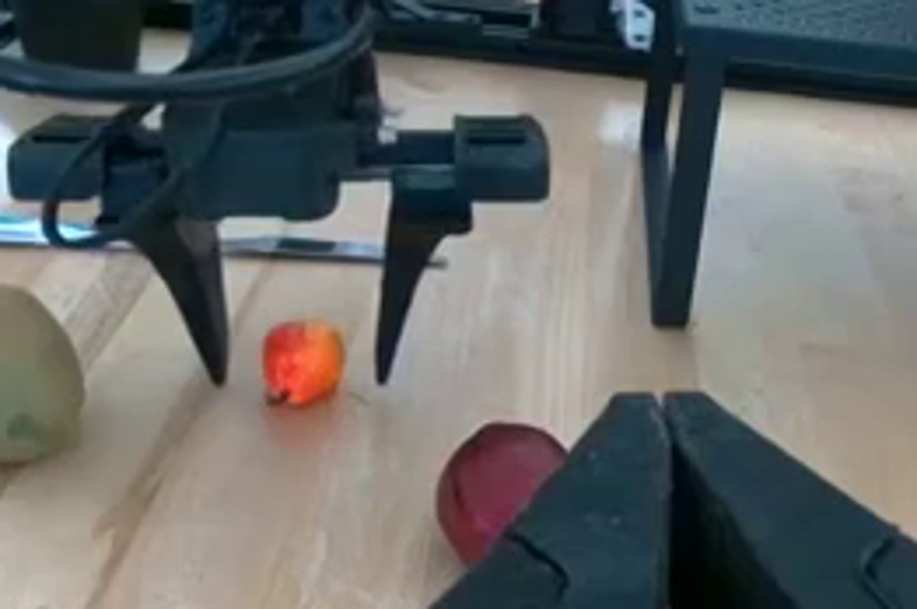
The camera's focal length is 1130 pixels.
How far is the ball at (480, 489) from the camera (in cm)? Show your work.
Physical size: about 4.1 cm
Edges: (445, 531), (535, 428)
Size in the image = sqrt((535 - 445)^2 + (531 - 428)^2) = 137 px
Depth = focal length * physical size / size in the image = 1130 * 4.1 / 137 = 33.8 cm
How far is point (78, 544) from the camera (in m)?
0.350
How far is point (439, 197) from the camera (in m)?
0.387
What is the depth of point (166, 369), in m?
0.433
